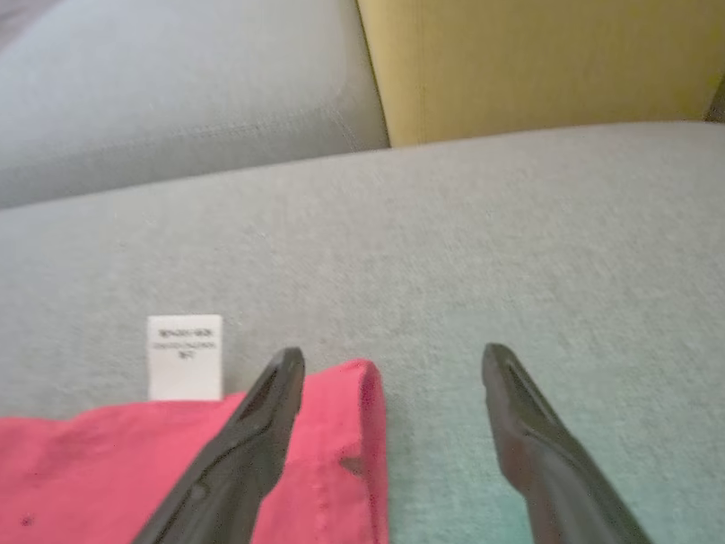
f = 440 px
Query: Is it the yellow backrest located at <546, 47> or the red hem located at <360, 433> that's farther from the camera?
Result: yellow backrest
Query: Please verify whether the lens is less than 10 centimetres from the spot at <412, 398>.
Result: no
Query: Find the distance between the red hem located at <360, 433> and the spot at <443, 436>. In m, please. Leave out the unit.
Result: 0.032
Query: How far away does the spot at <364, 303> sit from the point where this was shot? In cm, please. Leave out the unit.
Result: 19.6
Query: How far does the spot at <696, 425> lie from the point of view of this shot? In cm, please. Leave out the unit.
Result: 14.0
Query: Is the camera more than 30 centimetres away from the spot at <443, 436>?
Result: no
